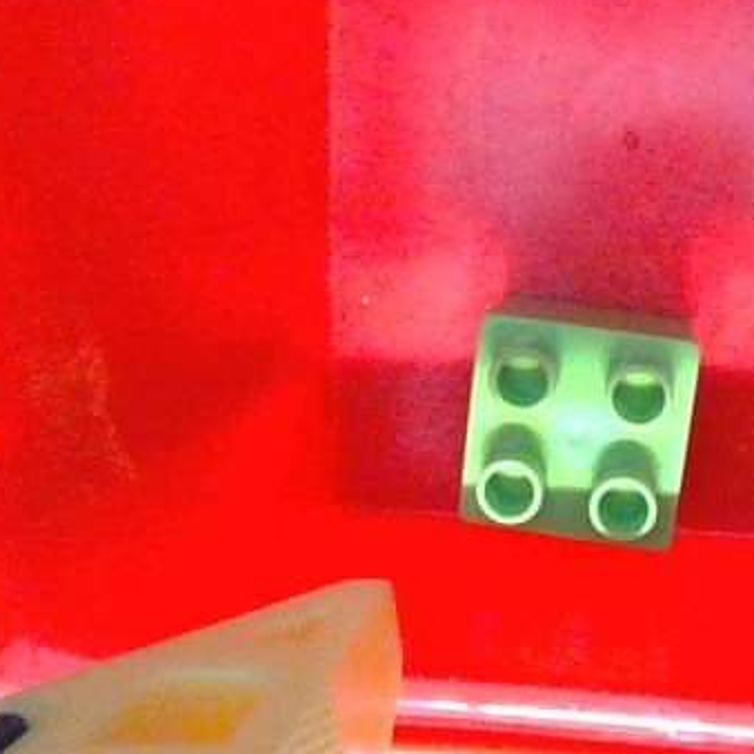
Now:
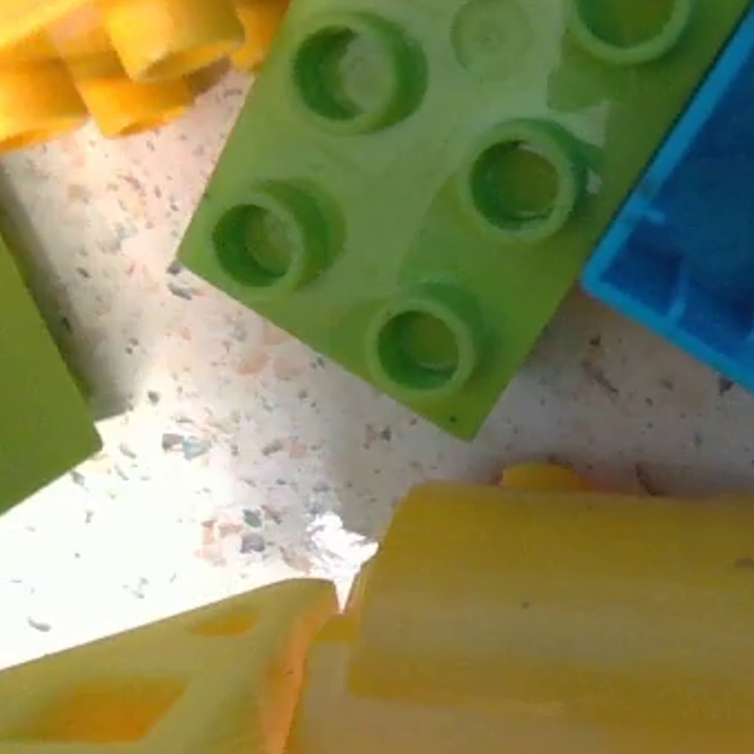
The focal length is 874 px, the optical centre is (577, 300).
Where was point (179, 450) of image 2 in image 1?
out of view
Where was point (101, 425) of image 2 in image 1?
out of view
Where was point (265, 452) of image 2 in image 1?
out of view
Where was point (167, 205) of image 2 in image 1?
out of view
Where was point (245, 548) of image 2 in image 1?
out of view
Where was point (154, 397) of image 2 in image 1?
out of view
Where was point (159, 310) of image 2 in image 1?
out of view
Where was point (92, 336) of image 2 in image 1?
out of view
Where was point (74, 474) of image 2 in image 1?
out of view
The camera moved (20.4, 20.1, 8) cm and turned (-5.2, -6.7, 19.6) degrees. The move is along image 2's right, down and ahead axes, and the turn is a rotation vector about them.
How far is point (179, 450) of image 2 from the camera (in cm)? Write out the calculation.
Match in image 1: out of view, so can't triangulate
Estimated depth ≈ 10.5 cm
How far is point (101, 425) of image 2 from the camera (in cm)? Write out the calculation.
Match in image 1: out of view, so can't triangulate
Estimated depth ≈ 10.6 cm
